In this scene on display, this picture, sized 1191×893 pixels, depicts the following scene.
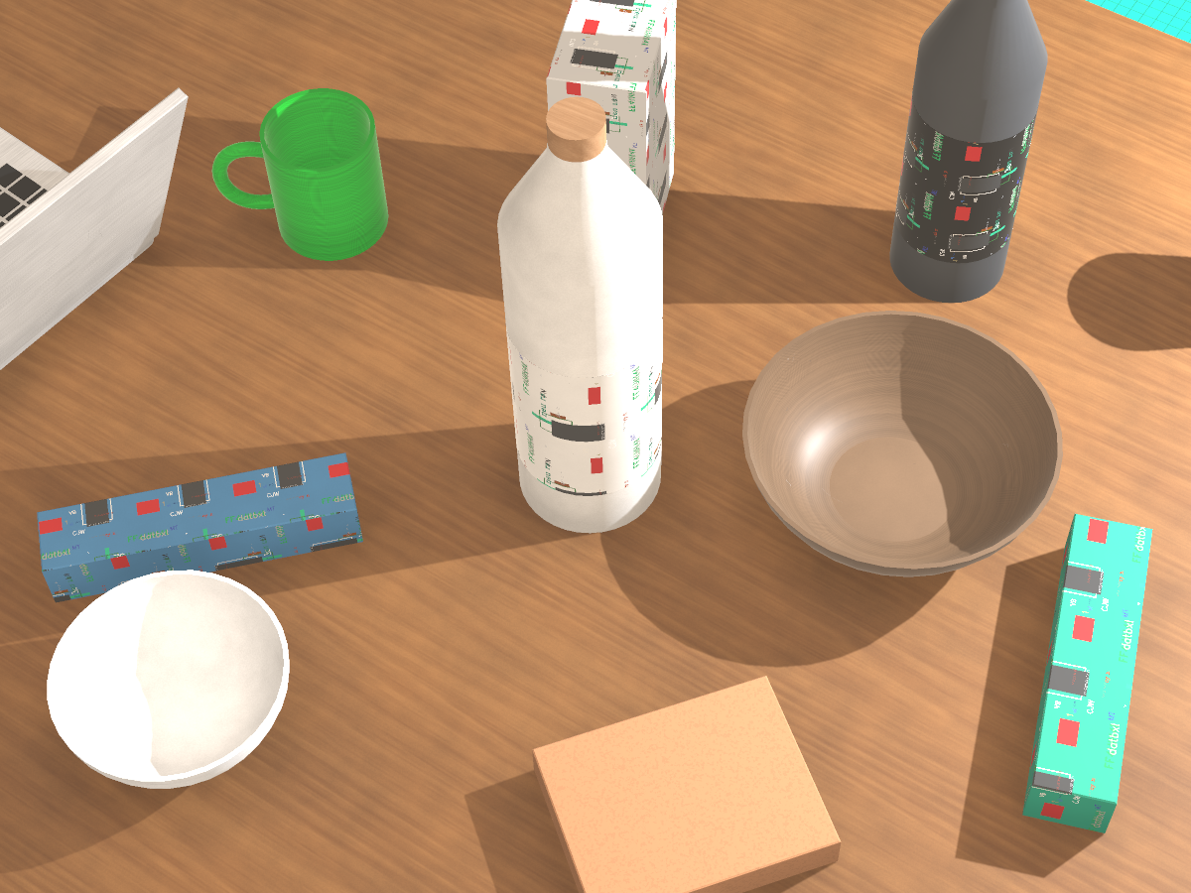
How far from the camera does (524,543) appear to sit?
1.280 metres

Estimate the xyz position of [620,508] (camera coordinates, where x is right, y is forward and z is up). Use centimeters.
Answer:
(1.5, 126.9, -3.7)

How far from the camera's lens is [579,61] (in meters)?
1.279

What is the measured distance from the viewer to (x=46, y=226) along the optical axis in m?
1.226

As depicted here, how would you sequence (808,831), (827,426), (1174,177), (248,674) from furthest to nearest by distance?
(1174,177) > (827,426) > (248,674) > (808,831)

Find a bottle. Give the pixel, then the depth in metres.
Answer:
(584, 326), 1.121 metres

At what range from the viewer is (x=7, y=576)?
4.178 ft

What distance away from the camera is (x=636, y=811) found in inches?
45.15

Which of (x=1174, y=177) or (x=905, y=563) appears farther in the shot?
(x=1174, y=177)

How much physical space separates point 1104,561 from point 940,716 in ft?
0.433

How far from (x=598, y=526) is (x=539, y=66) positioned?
0.402m

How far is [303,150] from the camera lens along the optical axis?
4.670ft

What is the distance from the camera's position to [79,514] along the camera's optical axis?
125.5cm

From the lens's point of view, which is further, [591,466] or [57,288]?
[57,288]

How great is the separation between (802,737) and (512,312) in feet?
0.963

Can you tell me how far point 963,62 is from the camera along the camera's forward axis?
1224 mm

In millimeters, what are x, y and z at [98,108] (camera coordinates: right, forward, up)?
(-353, 1502, 240)

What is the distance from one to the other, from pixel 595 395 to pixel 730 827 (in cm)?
24.7
